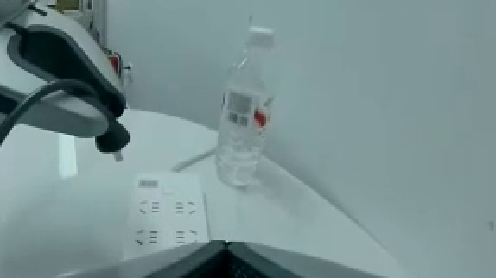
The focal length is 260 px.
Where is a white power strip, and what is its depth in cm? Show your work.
Location: (168, 209)
Edge pixels: (130, 214), (206, 214)
Size in the image = 206 - 130 = 76 px
Physical size ~ 9.0 cm
Distance from the camera = focal length * physical size / size in the image = 260 * 9.0 / 76 = 30.8 cm
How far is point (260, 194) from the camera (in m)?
0.386
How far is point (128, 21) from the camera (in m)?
1.604
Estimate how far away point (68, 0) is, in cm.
429.2
